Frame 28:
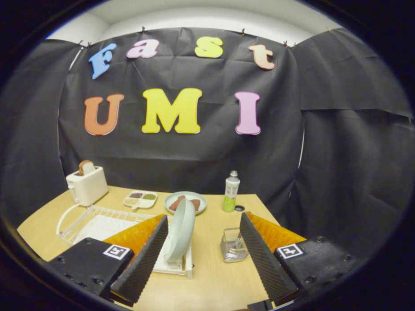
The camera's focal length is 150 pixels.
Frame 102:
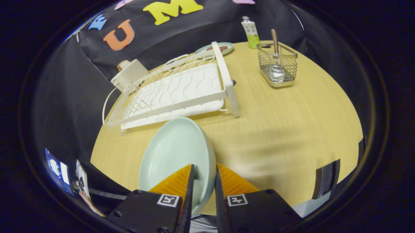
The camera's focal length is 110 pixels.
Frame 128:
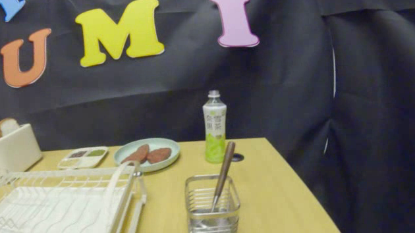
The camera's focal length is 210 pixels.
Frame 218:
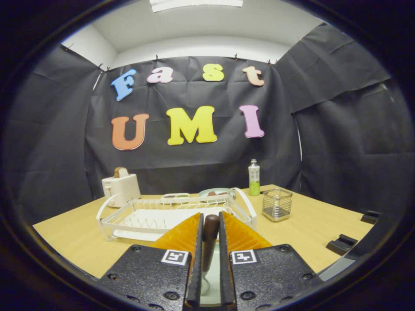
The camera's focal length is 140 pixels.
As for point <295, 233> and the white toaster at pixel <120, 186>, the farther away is the white toaster at pixel <120, 186>.
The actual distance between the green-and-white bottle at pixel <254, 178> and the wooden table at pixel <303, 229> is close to 43.6 cm.
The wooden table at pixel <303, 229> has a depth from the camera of 27.3 cm.
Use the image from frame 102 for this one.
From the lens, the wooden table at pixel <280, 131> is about 18.3 cm away.
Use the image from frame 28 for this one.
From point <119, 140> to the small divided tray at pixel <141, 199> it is 41.8 cm.
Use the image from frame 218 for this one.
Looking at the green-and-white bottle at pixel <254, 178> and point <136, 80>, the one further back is point <136, 80>.
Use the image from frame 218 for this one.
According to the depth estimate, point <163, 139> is 92.1 cm from the camera.
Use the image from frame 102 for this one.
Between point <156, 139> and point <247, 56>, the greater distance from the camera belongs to point <247, 56>.
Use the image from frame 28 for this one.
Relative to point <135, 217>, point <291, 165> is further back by 40.4 cm.
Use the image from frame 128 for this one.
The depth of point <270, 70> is 80.9 cm.
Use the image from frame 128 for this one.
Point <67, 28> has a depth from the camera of 66.6 cm.
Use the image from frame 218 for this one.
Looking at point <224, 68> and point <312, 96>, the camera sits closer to point <312, 96>.
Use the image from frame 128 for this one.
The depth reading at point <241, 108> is 83.7 cm.
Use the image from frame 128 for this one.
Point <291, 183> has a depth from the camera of 48.2 cm.
